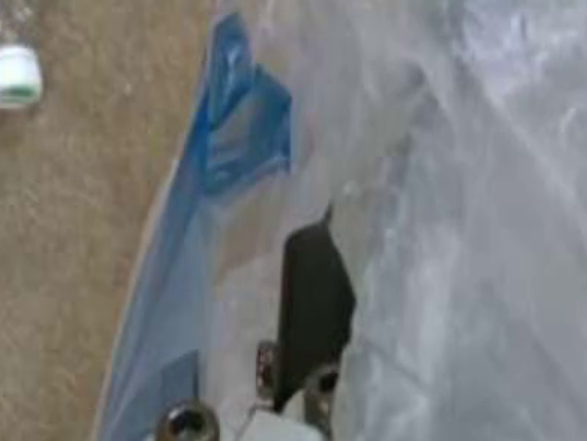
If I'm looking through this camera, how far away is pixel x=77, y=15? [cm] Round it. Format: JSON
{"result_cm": 44}
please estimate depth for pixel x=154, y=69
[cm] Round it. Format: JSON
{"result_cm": 44}
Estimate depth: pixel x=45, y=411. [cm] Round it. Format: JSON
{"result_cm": 38}
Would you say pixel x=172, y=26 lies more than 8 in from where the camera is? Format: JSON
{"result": true}
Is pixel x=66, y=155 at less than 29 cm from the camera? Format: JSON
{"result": false}
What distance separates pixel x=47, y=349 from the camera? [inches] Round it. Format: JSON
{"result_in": 15}
